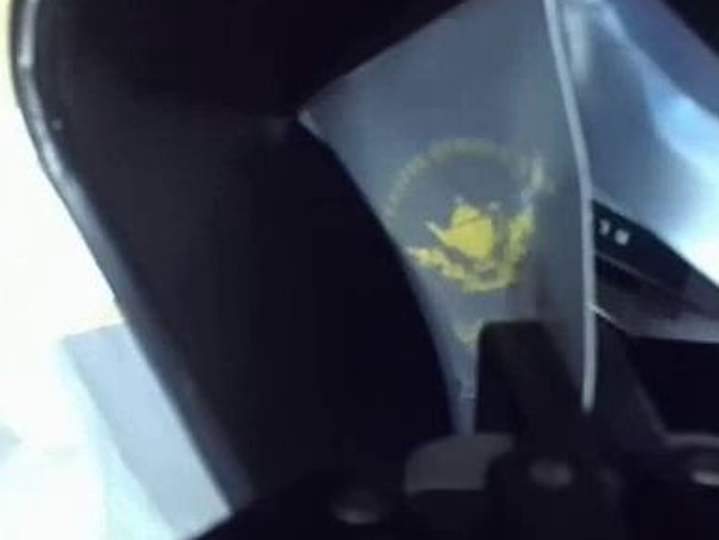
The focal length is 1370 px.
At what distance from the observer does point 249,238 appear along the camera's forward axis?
7.04 inches

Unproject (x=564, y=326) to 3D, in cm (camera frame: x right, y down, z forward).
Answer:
(2.4, 0.7, 16.4)

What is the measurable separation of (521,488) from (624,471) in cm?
1.6

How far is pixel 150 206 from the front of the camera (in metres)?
0.159

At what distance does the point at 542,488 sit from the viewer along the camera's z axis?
126mm

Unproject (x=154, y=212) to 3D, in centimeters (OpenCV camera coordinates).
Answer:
(-2.4, -0.7, 15.9)

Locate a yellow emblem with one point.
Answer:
(471, 213)

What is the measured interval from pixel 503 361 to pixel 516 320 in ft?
0.034

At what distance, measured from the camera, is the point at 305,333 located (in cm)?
18.8

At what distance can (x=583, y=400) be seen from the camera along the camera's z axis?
14.7 centimetres

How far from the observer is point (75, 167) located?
0.478 feet

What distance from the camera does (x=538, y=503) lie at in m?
0.123

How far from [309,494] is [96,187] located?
4.7 cm

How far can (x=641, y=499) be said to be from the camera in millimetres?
133

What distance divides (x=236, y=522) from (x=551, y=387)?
0.150 ft
